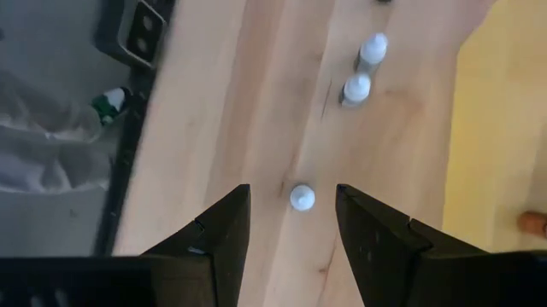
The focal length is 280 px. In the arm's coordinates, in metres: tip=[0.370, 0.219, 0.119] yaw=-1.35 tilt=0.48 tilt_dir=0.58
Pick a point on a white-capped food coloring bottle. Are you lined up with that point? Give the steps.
White-capped food coloring bottle: at (301, 198)
Going straight down, the gripper lands at: (309, 187)
Gap right in the picture ≈ -0.006 m
Gap up in the picture ≈ -0.008 m
Picture right, in the arm's axes = (cos(yaw), sin(yaw)) = (cos(-1.35), sin(-1.35)) = (0.219, -0.976)
Picture up, in the arm's axes = (-sin(yaw), cos(yaw)) = (0.976, 0.219)
Move = gap right · picture right + gap up · picture up = -0.006 · (0.219, -0.976) + (-0.008) · (0.976, 0.219) = (-0.009, 0.004) m
New position = tip + move = (0.370, 0.219) + (-0.009, 0.004) = (0.361, 0.223) m
Length of the move = √((-0.009)² + 0.004²) = 0.010 m
Lined up (within 0.02 m)? 0.010 < 0.02, so yes
